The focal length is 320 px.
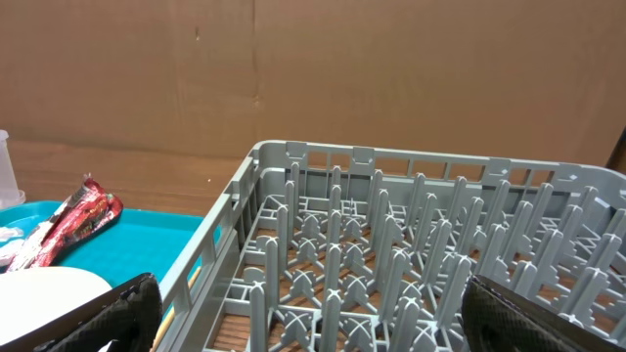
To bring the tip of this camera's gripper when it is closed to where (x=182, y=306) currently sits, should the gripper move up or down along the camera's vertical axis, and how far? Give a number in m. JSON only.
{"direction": "down", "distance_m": 0.057}

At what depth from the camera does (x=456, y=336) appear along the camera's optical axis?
274 mm

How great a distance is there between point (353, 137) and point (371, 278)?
0.317 meters

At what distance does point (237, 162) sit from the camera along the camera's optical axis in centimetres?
62.4

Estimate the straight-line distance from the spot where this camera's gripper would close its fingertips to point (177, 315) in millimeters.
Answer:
165

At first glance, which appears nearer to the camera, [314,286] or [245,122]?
[314,286]

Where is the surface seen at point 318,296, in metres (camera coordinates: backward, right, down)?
(-0.320, 0.008, 0.123)

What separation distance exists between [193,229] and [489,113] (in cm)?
52.3

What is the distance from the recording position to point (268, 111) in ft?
1.949

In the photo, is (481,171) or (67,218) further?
(481,171)

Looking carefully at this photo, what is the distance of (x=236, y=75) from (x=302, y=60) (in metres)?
0.124

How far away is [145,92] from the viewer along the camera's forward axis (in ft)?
1.971

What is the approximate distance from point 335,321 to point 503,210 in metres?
0.365

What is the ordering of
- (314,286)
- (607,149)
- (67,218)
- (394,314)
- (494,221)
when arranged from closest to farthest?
1. (394,314)
2. (314,286)
3. (67,218)
4. (494,221)
5. (607,149)

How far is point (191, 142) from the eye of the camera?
0.636 m

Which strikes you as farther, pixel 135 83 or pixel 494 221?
pixel 135 83

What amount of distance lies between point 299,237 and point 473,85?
39.9cm

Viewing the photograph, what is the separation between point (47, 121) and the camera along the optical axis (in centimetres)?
64.8

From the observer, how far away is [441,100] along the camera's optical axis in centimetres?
55.6

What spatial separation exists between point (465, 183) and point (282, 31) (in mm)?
374

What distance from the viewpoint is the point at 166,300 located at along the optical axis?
19.4cm

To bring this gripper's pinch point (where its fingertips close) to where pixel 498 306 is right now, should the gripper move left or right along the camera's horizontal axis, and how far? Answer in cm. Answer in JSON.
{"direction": "right", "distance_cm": 4.7}

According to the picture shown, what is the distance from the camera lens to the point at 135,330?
8.2 cm

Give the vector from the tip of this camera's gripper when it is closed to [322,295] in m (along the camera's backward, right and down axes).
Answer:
(-0.227, 0.013, 0.088)

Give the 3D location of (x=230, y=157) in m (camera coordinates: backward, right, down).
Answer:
(-0.641, -0.161, -0.034)

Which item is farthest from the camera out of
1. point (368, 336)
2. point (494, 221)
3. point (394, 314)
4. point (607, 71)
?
point (607, 71)

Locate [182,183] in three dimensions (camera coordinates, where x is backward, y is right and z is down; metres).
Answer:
(-0.537, -0.217, 0.015)
